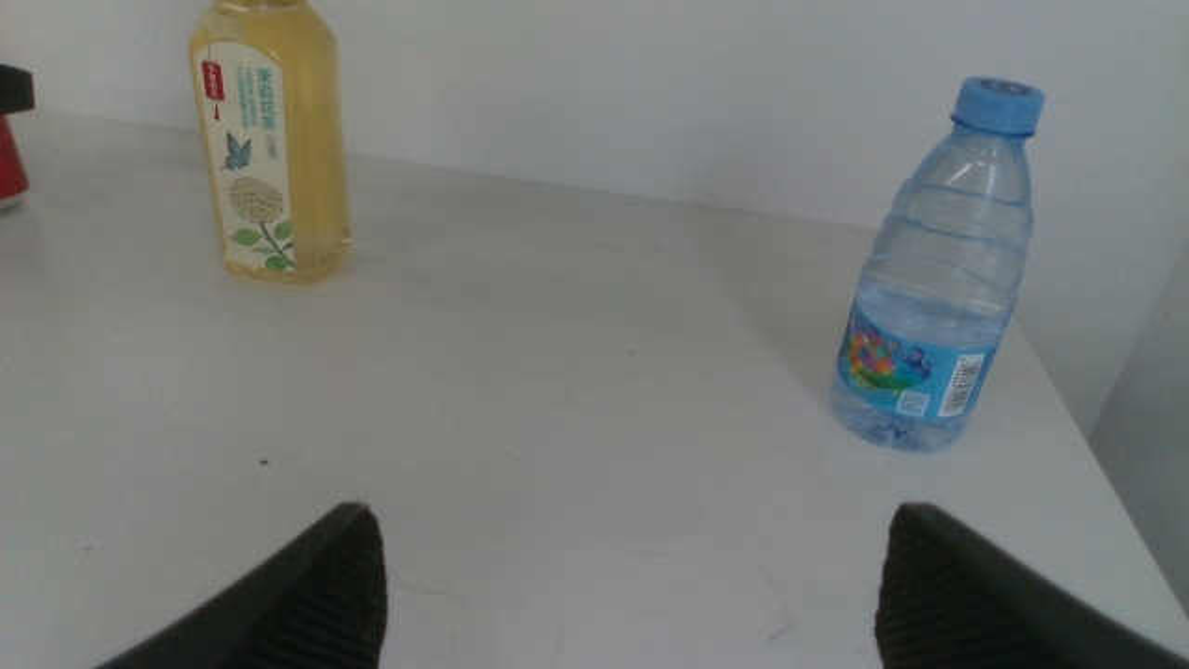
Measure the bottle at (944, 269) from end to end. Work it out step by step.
Real size ≈ 16.5 cm
Edges: (886, 444), (1006, 83)
Apparent size = √((1006 − 886)² + (444 − 83)²) = 380 px
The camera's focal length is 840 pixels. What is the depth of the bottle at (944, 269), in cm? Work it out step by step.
Distance = focal length × real size / apparent size = 840 × 16.5 / 380 = 36.5 cm
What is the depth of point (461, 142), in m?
0.63
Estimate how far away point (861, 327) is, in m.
0.39
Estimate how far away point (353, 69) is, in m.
0.61
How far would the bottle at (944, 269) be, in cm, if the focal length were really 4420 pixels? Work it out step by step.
Distance = focal length × real size / apparent size = 4420 × 16.5 / 380 = 191.9 cm
